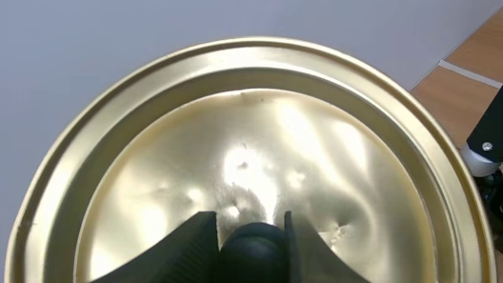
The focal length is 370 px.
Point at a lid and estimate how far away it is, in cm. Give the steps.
Position in the image: (247, 129)
Endpoints: (42, 164), (482, 210)
Size in the image = sqrt((482 - 42)^2 + (210 - 164)^2) = 442 px
Actual size ≈ 15.9 cm
Distance = focal length * actual size / size in the image = 370 * 15.9 / 442 = 13.3 cm
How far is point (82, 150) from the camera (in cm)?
13.8
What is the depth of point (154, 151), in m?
0.146
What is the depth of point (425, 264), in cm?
13.7
